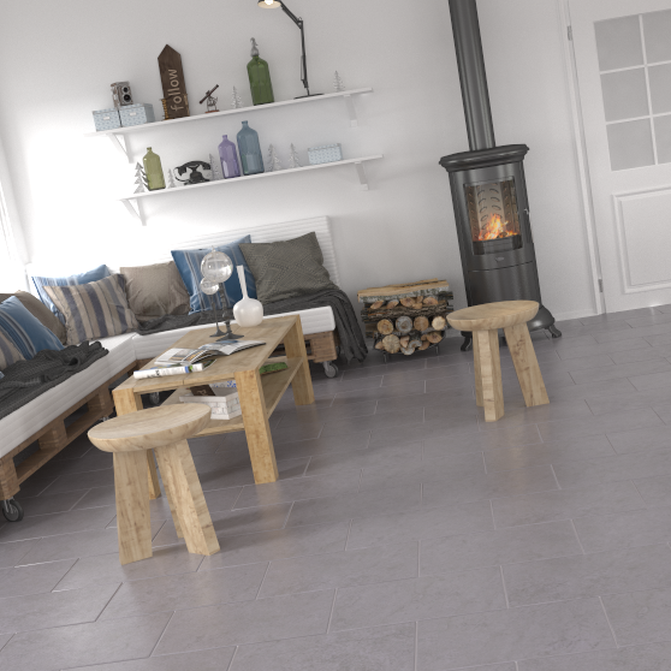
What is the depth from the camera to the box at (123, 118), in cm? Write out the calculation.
Opposite edges: (94, 121), (153, 110)
True size parallel to the image plane ~ 38.4 cm
Apparent size = sqrt((153 - 94)**2 + (121 - 110)**2) = 60 px
Focal length ~ 1070 px
Depth = focal length * true size / apparent size = 1070 * 38.4 / 60 = 684.8 cm
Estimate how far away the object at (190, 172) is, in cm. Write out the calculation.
Opposite edges: (174, 175), (211, 169)
True size parallel to the image plane ~ 23.9 cm
Apparent size = sqrt((211 - 174)**2 + (175 - 169)**2) = 37 px
Depth = focal length * true size / apparent size = 1070 * 23.9 / 37 = 691.2 cm
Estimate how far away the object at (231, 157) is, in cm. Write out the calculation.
Opposite edges: (224, 135), (233, 177)
True size parallel to the image plane ~ 27.5 cm
Apparent size = sqrt((233 - 224)**2 + (177 - 135)**2) = 43 px
Depth = focal length * true size / apparent size = 1070 * 27.5 / 43 = 684.3 cm
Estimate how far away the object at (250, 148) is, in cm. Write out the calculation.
Opposite edges: (243, 121), (253, 174)
True size parallel to the image plane ~ 34.2 cm
Apparent size = sqrt((253 - 243)**2 + (174 - 121)**2) = 54 px
Depth = focal length * true size / apparent size = 1070 * 34.2 / 54 = 677.7 cm
